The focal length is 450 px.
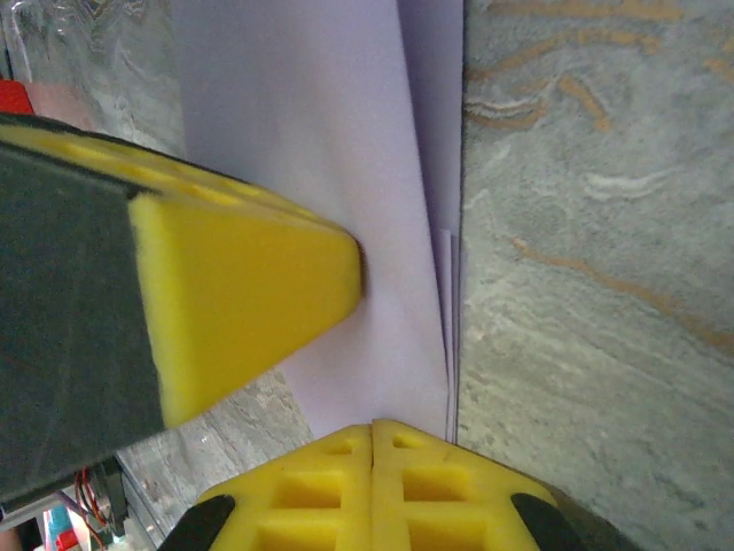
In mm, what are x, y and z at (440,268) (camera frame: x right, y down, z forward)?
(12, -1, 74)

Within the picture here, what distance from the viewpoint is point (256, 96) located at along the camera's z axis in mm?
102

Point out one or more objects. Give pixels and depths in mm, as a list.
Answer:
- paper (310,139): 91 mm

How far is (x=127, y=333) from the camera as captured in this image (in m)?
0.06

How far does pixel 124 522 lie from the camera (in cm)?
35.7

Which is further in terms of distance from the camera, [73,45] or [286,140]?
[73,45]

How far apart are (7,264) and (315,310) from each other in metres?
0.04

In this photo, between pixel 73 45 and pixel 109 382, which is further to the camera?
pixel 73 45

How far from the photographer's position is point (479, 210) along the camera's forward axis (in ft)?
0.22

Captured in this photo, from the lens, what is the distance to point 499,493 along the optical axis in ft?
0.21

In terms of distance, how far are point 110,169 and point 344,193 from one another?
0.04 m

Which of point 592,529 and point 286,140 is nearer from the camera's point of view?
point 592,529

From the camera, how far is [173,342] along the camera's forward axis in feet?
0.21

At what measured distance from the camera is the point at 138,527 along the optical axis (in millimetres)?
328

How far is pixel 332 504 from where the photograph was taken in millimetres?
72

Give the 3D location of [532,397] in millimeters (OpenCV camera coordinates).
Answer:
(25, 18, 67)

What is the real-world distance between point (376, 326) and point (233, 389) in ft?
0.10
